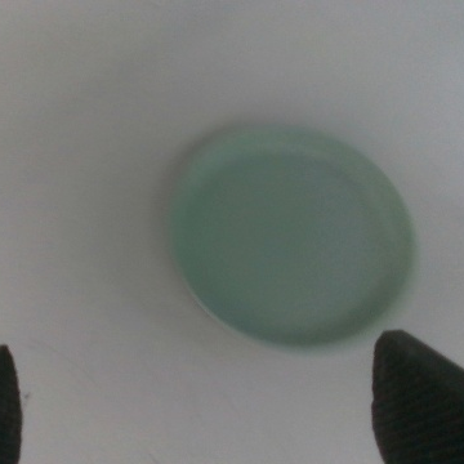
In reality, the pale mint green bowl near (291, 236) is 189 mm wide.
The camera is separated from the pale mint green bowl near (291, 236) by 465 mm.
